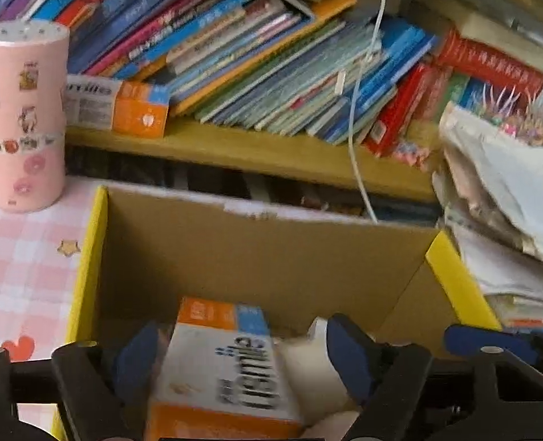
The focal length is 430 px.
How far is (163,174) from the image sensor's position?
0.479 meters

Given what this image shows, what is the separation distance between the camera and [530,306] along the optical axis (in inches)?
15.74

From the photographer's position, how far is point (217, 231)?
0.838ft

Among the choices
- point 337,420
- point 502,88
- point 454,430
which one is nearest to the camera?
point 454,430

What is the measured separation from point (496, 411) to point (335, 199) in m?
0.480

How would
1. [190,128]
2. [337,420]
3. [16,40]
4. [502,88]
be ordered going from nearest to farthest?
[337,420]
[16,40]
[190,128]
[502,88]

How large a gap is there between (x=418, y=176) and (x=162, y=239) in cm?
41.7

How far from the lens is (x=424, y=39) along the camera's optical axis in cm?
48.1

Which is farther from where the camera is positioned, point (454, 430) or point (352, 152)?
point (352, 152)

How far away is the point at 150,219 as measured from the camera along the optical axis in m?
0.244

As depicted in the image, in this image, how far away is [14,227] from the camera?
1.098 feet

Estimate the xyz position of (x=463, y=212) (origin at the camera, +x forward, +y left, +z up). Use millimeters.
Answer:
(447, -217, 9)

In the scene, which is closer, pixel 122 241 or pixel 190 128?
pixel 122 241

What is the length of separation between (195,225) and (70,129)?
0.250 meters

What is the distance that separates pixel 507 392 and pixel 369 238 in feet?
0.672

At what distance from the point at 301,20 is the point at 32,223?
35.7 cm

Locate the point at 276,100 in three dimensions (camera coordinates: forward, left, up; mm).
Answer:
(498, -7, 144)

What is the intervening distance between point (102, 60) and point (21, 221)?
0.208 m

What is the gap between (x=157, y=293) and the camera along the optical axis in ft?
0.906

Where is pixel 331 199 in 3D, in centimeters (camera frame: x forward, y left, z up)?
(54.0, -7.7, 2.6)

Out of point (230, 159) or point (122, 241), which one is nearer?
point (122, 241)

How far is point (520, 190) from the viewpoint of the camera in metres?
0.408

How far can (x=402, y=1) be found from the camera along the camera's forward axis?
52.6cm
